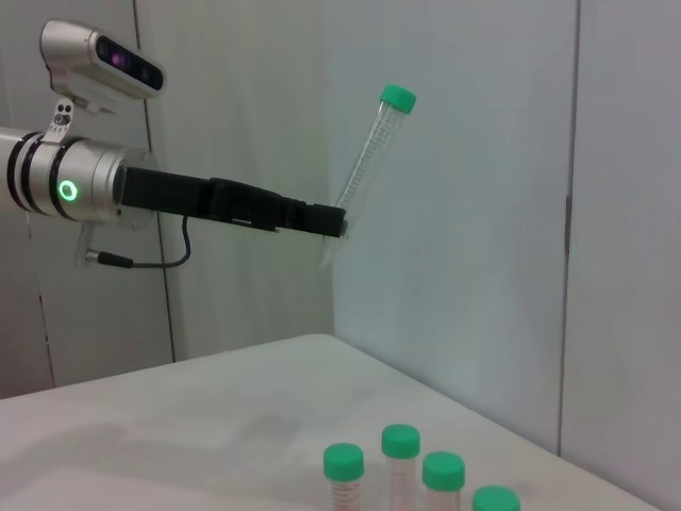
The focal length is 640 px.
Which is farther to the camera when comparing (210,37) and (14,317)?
(14,317)

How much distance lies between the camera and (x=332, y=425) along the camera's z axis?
25.54 inches

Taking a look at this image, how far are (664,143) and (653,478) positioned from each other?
255mm

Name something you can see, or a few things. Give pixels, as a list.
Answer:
- test tube (368, 168)

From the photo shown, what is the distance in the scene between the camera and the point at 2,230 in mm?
2000

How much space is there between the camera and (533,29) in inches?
21.47

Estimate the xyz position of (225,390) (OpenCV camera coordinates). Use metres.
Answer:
(-0.141, 0.152, 0.741)

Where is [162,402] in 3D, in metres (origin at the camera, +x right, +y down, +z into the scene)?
(-0.203, 0.160, 0.711)

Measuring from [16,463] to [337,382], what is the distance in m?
0.335

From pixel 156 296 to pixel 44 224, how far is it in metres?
0.427

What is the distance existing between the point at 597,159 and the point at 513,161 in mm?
89

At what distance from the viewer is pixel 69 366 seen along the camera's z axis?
214.1 centimetres

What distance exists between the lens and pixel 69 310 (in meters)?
2.119

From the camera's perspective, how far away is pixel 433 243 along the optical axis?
70.0 centimetres

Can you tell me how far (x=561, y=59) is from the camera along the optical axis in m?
0.525

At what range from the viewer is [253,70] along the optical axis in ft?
4.552

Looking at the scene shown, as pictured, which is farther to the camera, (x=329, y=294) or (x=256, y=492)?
(x=329, y=294)

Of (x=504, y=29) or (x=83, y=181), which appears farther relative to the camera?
(x=504, y=29)
